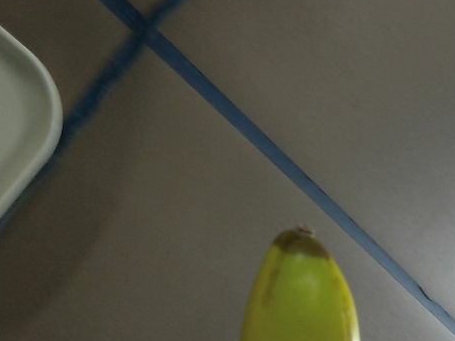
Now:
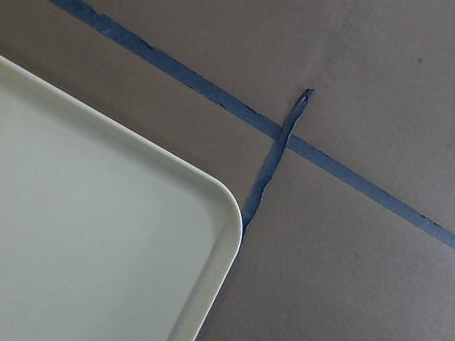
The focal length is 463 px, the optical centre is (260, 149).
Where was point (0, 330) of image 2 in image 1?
out of view
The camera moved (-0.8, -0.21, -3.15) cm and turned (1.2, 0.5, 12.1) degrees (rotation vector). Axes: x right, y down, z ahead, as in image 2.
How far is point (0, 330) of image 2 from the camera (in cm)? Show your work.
Same point in image 1: out of view, so can't triangulate
Depth: about 22.9 cm
